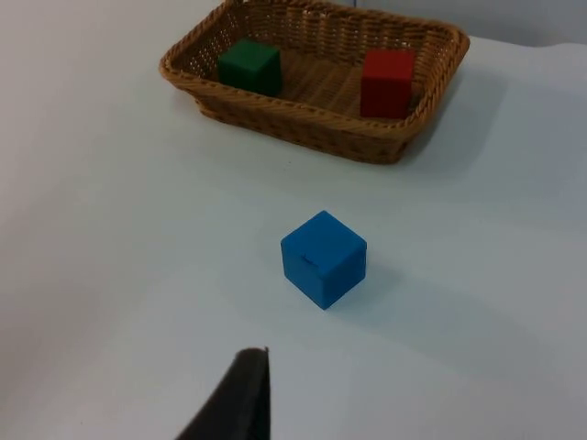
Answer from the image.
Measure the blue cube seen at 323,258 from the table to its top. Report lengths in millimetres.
About 48 millimetres

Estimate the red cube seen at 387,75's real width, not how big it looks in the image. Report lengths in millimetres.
About 50 millimetres

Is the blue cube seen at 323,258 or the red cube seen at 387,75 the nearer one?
The blue cube

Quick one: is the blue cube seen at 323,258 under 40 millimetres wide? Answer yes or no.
No

